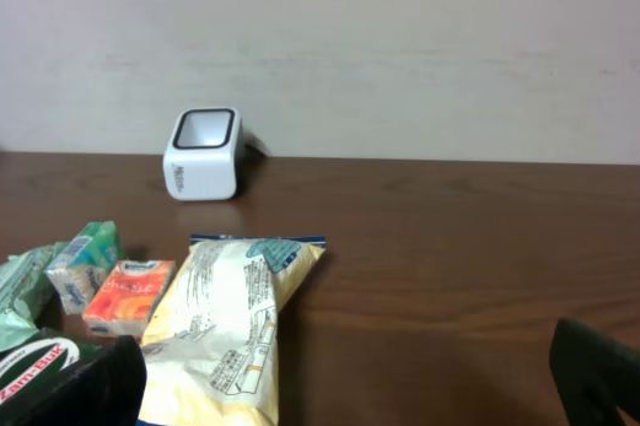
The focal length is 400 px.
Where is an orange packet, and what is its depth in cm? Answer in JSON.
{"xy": [116, 313], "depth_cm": 30.2}
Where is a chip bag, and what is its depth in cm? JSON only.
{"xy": [209, 338], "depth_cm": 26.4}
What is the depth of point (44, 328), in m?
0.295
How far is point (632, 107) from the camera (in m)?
0.537
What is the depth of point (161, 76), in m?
0.583
